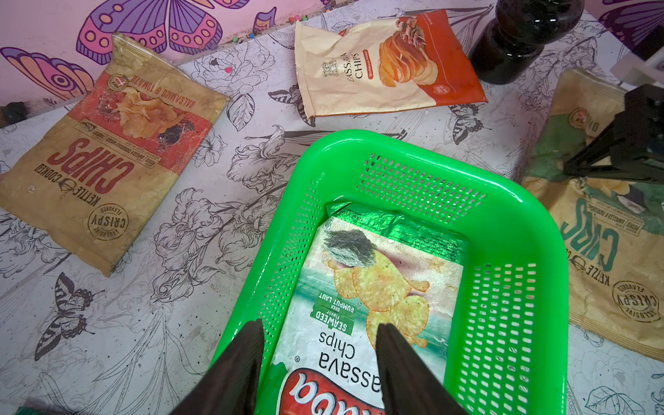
**Question:** Between saying the tan CHIPS bag seen at <88, 185> is on the photo's right and saying it is on the photo's left, which is the mistake, the second or the first?
**Answer:** the first

**Question:** To slide the tan CHIPS bag seen at <88, 185> toward the centre of the photo, which side of it should you push on, right or left?
**Answer:** left

